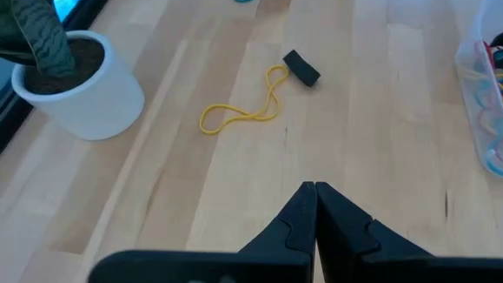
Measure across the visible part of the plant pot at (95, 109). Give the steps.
True span ≈ 8.5 cm
Edges: (48, 113), (121, 61)
Span in pixels = √((121 − 48)² + (113 − 61)²) = 90 px
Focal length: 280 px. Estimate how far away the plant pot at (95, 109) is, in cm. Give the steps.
Distance = focal length × true span ÷ span in pixels = 280 × 8.5 ÷ 90 = 26.4 cm
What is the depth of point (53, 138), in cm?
31.9
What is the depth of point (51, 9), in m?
0.22
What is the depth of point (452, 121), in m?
0.31
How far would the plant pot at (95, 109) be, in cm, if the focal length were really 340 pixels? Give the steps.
Distance = focal length × true span ÷ span in pixels = 340 × 8.5 ÷ 90 = 32.1 cm
